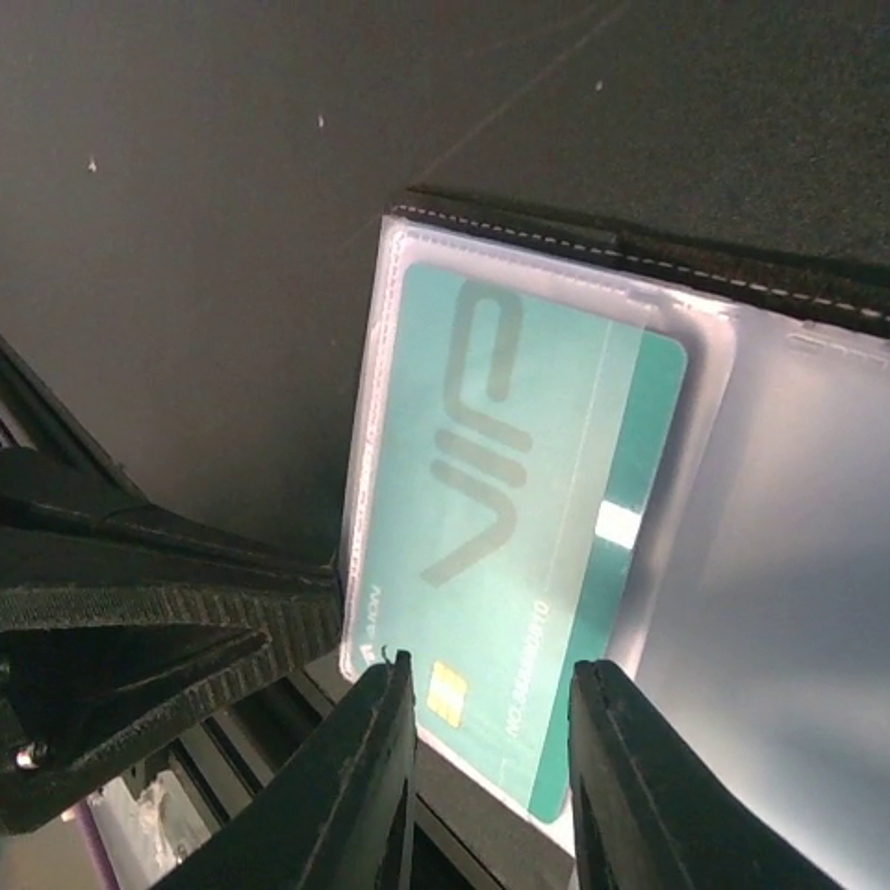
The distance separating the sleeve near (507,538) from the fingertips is 1.2 inches.
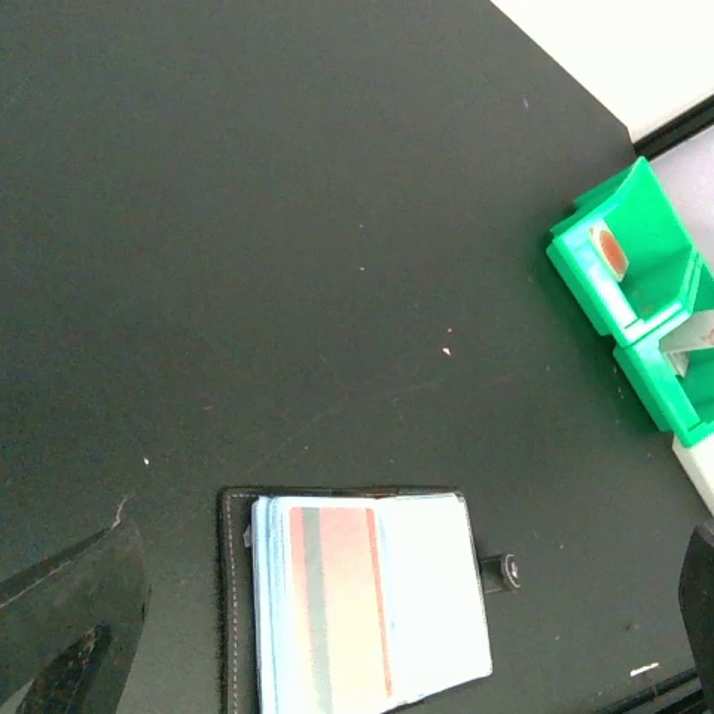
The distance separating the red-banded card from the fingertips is 7.0 inches.
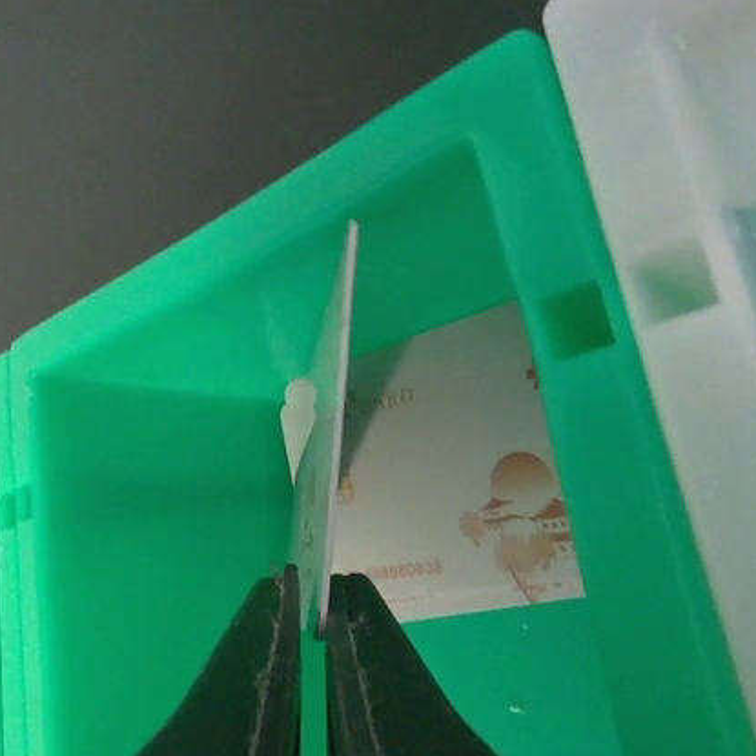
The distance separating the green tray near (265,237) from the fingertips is 2.1 inches.
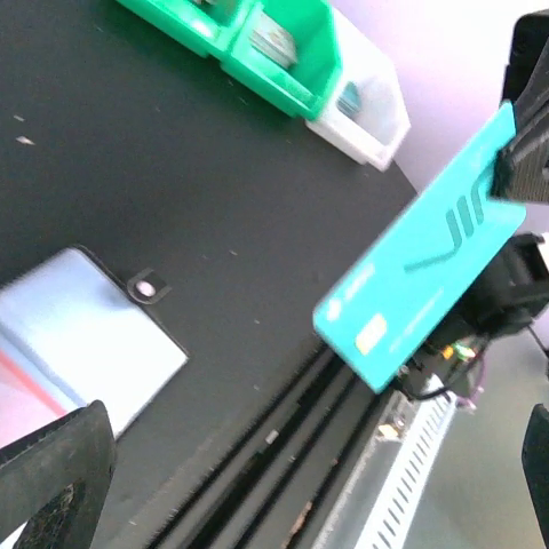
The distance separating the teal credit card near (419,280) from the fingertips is 2.3 inches.
